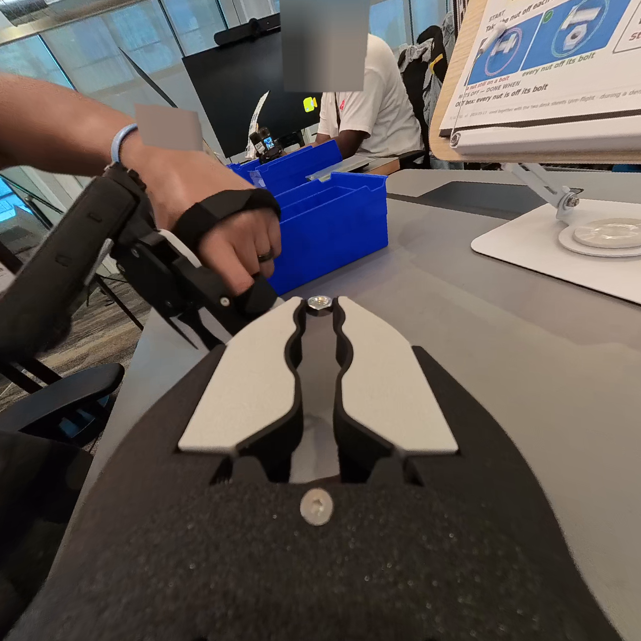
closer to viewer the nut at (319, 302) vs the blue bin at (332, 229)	the nut
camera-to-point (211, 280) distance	17cm
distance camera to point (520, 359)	21cm
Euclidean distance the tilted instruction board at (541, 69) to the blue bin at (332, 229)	24cm
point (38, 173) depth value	359cm
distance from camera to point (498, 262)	31cm
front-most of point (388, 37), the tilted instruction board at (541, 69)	the tilted instruction board at (541, 69)
